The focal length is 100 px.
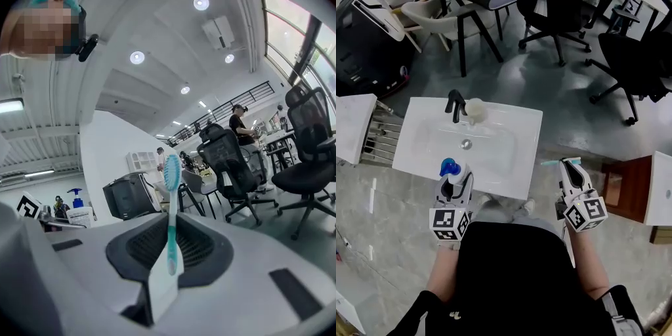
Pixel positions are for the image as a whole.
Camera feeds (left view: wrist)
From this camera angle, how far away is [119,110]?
545.8 cm

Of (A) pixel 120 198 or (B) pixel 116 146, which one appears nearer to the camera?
(A) pixel 120 198

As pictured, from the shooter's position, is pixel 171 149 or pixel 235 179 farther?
pixel 171 149

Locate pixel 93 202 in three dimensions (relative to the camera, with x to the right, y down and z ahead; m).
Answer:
(-1.272, 0.586, 1.415)

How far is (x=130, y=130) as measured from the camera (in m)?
3.483

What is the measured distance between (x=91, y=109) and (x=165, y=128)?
6.248m

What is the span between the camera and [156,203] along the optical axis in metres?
1.758

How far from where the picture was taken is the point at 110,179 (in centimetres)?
241.2

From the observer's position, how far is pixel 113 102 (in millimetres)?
4743

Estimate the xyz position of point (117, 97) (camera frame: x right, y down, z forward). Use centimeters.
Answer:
(-290.7, -399.1, 459.4)

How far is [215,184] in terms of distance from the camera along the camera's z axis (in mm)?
1430

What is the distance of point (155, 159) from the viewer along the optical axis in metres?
3.605

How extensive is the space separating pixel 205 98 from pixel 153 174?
5.811 m

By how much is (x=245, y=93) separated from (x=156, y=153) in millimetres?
5640

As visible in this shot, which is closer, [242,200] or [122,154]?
[242,200]

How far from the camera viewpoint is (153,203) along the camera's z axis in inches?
67.12

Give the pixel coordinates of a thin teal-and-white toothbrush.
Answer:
[171,216]

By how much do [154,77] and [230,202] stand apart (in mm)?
6395
